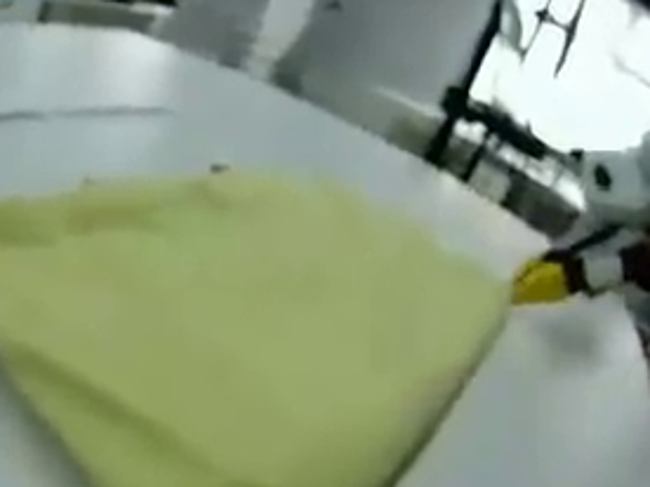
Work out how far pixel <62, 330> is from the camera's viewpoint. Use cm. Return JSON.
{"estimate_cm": 14.5}
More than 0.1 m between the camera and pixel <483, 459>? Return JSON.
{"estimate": true}
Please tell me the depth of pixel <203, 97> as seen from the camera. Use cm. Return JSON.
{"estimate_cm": 62.3}
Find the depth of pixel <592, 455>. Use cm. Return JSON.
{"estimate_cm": 24.8}
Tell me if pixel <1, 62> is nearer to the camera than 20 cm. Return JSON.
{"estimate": false}
